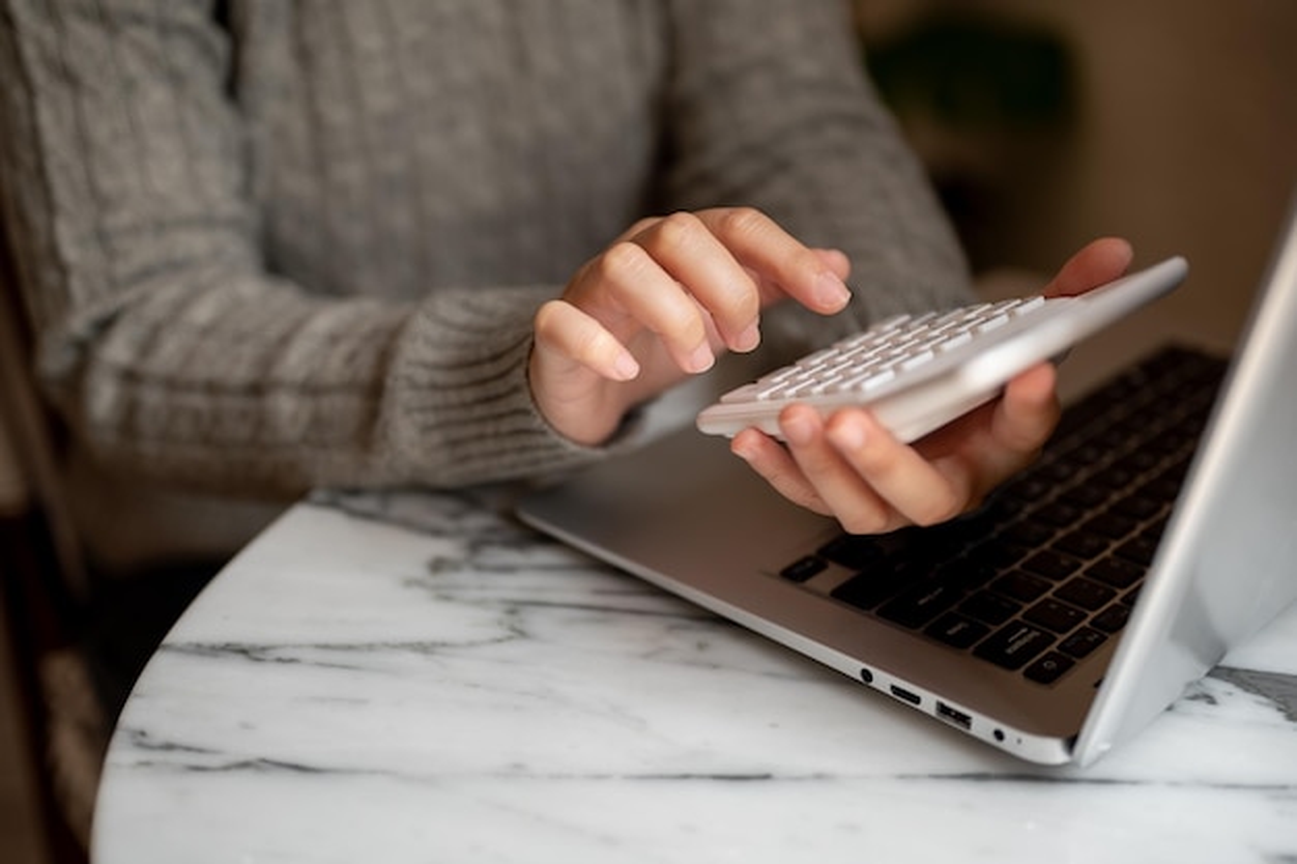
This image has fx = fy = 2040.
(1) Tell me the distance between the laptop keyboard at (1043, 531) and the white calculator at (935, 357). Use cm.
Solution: 13 centimetres or so.
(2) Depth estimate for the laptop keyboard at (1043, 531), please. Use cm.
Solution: Somewhere near 76 centimetres.
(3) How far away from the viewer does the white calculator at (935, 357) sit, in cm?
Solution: Close to 65 centimetres.
